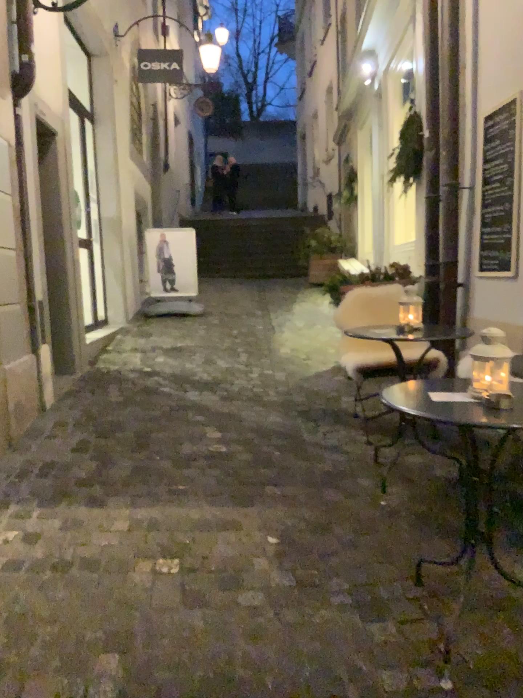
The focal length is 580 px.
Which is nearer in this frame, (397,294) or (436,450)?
(436,450)

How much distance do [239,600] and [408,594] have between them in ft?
1.91

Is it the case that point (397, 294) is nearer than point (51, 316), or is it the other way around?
point (397, 294)

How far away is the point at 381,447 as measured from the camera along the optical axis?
3.25m

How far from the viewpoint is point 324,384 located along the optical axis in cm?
452

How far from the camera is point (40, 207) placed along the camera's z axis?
4.44 m

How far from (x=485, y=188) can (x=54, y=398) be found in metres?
3.15

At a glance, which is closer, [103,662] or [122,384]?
[103,662]

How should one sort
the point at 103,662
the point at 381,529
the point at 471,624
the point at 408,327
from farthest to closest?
the point at 408,327 → the point at 381,529 → the point at 471,624 → the point at 103,662

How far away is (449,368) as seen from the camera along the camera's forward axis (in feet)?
9.12

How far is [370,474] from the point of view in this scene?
295cm

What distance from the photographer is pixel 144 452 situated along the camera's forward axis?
3199 mm

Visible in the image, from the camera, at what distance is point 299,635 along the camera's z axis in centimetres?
184

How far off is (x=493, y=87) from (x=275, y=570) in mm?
2907

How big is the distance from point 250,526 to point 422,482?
0.89m

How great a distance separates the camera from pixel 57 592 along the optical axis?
202 cm

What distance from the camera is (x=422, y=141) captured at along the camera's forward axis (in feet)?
13.9

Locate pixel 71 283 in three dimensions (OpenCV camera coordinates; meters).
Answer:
(-1.54, -0.47, 4.74)

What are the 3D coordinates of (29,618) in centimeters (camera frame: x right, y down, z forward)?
(-74, 89, 188)

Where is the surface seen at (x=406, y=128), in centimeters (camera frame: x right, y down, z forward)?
(118, -173, 473)

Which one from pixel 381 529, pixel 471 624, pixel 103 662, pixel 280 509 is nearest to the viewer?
pixel 103 662

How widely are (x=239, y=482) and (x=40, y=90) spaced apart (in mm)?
3191

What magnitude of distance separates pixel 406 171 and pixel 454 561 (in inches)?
138
